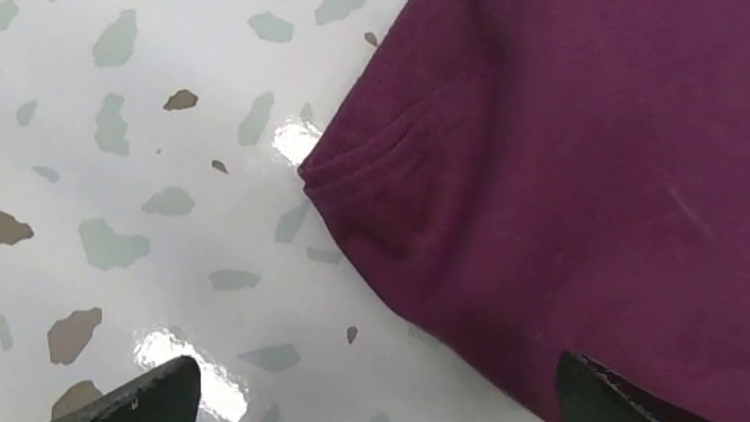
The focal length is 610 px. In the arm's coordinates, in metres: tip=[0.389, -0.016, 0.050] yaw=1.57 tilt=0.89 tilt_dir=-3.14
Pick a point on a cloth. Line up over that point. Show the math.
Cloth: pixel (615, 146)
Going straight down, the gripper lands at: (382, 353)
Gap right in the image ~ 0.068 m
Gap up in the image ~ 0.061 m
Image right, in the arm's axes = (cos(yaw), sin(yaw)) = (cos(1.57), sin(1.57)) = (0.001, 1.000)
Image up, in the arm's axes = (-sin(yaw), cos(yaw)) = (-1.000, 0.001)
Move = gap right * image right + gap up * image up = 0.068 * (0.001, 1.000) + 0.061 * (-1.000, 0.001) = (-0.061, 0.068) m
New position = tip + move = (0.389, -0.016) + (-0.061, 0.068) = (0.328, 0.052) m
Length of the move = sqrt((-0.061)**2 + 0.068**2) = 0.091 m
Lined up before the move (within 0.02 m)? 0.091 >= 0.02, so no
